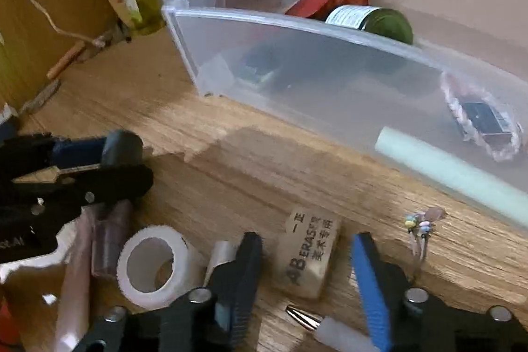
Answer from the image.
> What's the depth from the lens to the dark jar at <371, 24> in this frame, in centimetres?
Around 14.8 cm.
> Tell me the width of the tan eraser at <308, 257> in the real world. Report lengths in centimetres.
Just about 2.5 cm.
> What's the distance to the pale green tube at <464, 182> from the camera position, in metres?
0.123 m, roughly.
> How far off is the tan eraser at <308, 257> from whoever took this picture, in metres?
I'd estimate 0.117 m.
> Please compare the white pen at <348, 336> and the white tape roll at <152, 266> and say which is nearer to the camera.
The white pen is the nearer one.
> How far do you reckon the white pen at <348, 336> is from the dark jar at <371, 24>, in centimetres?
They're about 15.8 cm apart.
